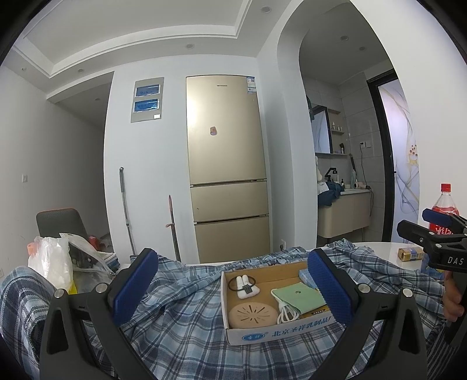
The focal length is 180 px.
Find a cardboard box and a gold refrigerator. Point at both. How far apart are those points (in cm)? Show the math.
Cardboard box: at (276, 276), depth ≈ 37.1 cm
Gold refrigerator: at (226, 152), depth ≈ 116.1 cm
Offset across the image ≈ 49.6 cm
Depth offset = 116.1 − 37.1 = 79.0 cm
Straight-line distance = √(offset across the image² + depth offset²) = √(49.6² + 79.0²) = 93.3 cm
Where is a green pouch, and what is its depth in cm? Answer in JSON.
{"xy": [302, 297], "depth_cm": 25.9}
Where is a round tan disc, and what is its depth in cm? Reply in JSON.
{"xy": [248, 314], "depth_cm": 24.6}
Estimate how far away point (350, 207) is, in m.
1.450
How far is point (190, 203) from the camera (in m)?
1.628
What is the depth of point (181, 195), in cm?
161.0
